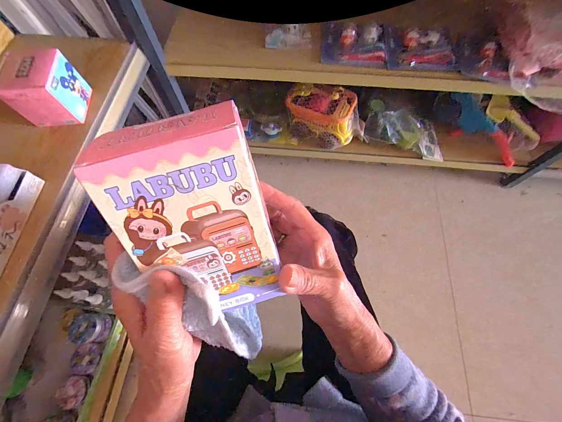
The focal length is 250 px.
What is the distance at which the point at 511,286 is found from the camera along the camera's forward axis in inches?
32.06

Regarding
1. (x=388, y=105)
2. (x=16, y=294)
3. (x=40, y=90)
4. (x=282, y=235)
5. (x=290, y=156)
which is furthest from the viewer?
(x=290, y=156)

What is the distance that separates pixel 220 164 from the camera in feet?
0.48

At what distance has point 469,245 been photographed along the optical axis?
2.917 feet

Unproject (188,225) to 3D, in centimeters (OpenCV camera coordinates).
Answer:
(-5.9, 0.9, 16.3)

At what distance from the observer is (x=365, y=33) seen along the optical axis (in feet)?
2.07

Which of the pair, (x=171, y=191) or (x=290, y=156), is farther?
(x=290, y=156)

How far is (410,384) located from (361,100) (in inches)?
31.25

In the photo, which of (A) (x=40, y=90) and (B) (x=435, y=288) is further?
(B) (x=435, y=288)

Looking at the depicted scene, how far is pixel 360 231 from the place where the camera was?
90.4 cm

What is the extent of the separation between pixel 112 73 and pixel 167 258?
60.0 cm

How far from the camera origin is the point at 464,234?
0.90m

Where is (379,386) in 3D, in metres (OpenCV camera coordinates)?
(0.102, 0.182, 0.264)

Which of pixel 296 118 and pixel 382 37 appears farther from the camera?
pixel 296 118

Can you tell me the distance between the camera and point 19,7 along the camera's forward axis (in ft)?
2.08

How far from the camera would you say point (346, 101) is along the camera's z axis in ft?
2.62

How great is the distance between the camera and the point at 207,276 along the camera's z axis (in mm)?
186

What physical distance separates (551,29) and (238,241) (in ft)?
2.87

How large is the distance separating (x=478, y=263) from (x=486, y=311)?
0.15 m

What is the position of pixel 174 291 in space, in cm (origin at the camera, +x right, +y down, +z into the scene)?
(-7.0, 5.4, 16.8)

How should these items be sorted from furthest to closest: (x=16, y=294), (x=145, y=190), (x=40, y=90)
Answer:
(x=40, y=90)
(x=16, y=294)
(x=145, y=190)

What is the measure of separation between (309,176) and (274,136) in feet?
0.68

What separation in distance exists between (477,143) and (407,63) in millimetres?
506
